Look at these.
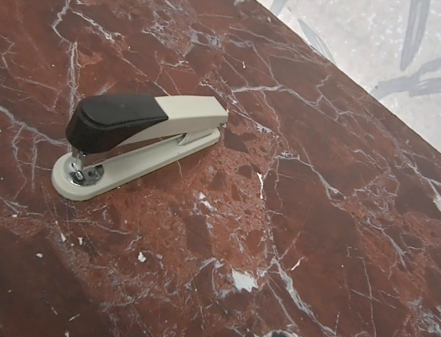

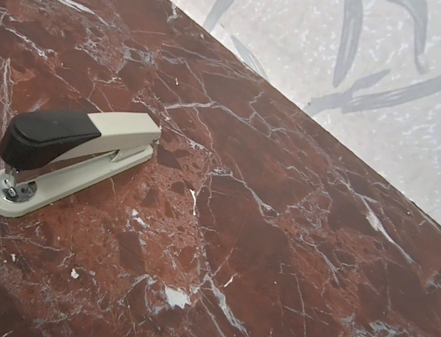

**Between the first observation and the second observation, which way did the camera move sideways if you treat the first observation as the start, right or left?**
Right.

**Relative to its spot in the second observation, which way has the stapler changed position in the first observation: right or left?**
Right.

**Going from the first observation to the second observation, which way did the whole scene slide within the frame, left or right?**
Left.

